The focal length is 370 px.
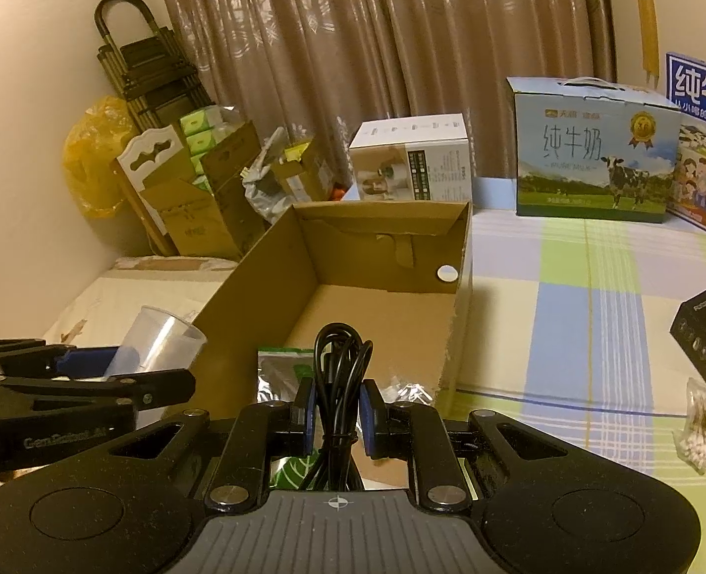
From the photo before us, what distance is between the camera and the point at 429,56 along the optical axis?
4.001 ft

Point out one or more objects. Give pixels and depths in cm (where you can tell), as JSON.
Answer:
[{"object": "coiled black cable", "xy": [339, 357]}, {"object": "cup", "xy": [164, 341], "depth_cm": 17.7}]

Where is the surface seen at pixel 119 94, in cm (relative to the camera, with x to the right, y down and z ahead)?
(-102.3, -86.9, 124.0)

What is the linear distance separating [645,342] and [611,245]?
0.598ft

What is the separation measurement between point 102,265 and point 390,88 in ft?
4.650

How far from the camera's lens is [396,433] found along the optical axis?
9.0cm

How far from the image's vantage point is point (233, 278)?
0.347 meters

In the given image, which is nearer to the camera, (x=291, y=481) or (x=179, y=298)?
(x=291, y=481)

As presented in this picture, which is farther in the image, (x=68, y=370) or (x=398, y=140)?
(x=398, y=140)

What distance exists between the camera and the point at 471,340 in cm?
38.7

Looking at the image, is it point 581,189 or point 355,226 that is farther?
point 581,189

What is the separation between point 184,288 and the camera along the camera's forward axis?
3.619 feet

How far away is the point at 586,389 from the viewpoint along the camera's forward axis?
0.303 m

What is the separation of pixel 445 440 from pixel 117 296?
1424 millimetres

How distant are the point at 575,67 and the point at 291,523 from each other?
148.2cm

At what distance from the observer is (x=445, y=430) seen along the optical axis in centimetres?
8.0

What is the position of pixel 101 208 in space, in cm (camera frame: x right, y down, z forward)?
(-98.1, -31.6, 118.4)

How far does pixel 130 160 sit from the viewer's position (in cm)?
112.6
